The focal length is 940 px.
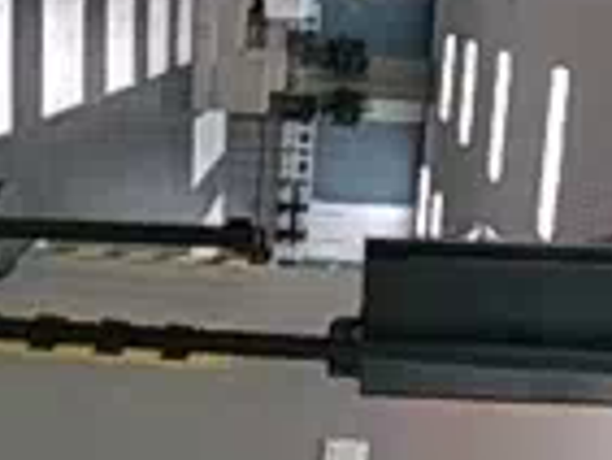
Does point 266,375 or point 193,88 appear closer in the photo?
point 266,375

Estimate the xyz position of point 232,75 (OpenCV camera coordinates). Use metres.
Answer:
(-0.622, -1.300, 7.819)

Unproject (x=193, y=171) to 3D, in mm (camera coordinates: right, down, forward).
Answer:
(-844, -445, 6994)

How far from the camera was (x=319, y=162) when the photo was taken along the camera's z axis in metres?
9.65

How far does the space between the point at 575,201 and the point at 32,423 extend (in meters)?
4.35

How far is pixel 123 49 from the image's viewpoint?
180.41 inches

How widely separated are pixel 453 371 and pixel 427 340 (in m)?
0.11

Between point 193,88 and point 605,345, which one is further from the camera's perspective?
point 193,88

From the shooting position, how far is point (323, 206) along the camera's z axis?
973.7 centimetres

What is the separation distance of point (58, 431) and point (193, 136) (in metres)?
4.33

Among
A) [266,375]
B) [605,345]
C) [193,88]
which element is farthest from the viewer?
[193,88]

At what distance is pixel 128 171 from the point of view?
4873mm

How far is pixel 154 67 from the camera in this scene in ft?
17.47

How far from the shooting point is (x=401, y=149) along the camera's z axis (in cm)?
961.7

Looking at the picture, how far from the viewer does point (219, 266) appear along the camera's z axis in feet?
11.09

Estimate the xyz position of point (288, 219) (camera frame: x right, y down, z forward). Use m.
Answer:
(-0.182, -0.122, 9.592)

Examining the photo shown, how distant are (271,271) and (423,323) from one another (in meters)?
1.53

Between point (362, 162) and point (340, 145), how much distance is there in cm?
28.6

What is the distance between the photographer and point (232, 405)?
2718 millimetres

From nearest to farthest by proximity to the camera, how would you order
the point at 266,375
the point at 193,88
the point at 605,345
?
the point at 605,345 → the point at 266,375 → the point at 193,88

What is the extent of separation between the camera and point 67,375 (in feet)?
8.90

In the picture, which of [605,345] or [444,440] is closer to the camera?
[605,345]

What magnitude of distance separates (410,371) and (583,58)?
4715mm
